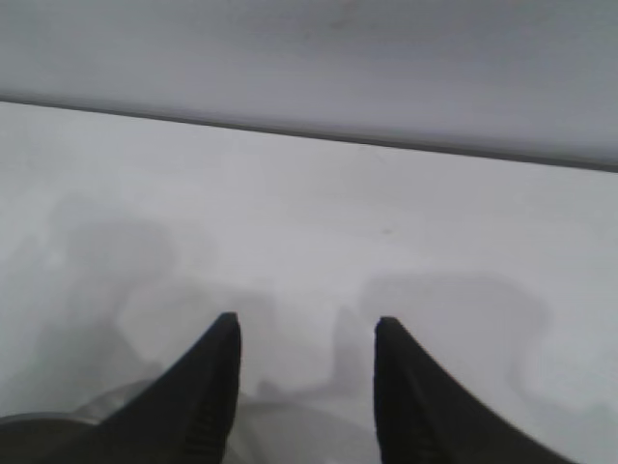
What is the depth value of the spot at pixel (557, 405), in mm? Around 216 mm.
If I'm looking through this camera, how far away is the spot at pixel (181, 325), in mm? Around 266 mm.
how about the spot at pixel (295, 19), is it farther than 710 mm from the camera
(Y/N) N.
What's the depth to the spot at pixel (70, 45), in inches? Around 14.5 in.
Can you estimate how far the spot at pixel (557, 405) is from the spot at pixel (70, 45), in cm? Around 38.3 cm.
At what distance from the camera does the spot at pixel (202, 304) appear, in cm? Around 27.0 cm.
